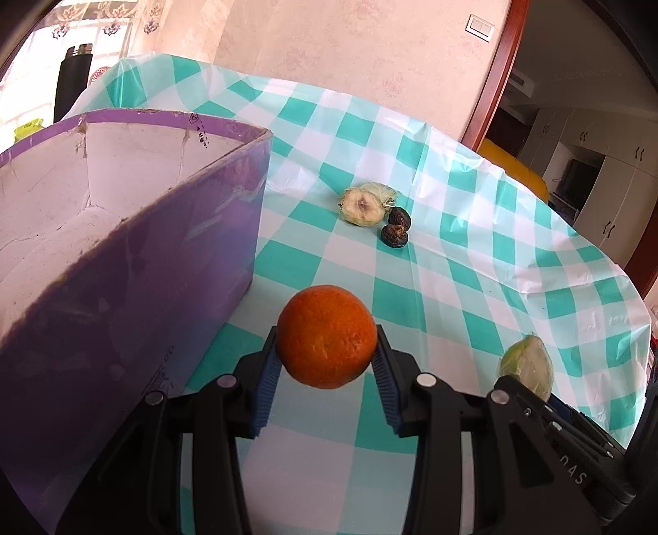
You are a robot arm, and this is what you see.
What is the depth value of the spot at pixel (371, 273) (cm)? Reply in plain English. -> Close to 26.3 cm.
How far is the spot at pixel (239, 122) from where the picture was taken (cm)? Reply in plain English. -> The spot at pixel (239, 122) sits about 14.1 cm away.
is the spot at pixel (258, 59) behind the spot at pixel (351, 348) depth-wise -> yes
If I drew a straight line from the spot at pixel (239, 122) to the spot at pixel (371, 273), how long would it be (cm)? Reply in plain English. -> They're about 18.9 cm apart.
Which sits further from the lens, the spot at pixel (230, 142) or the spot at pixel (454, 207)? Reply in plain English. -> The spot at pixel (454, 207) is further.
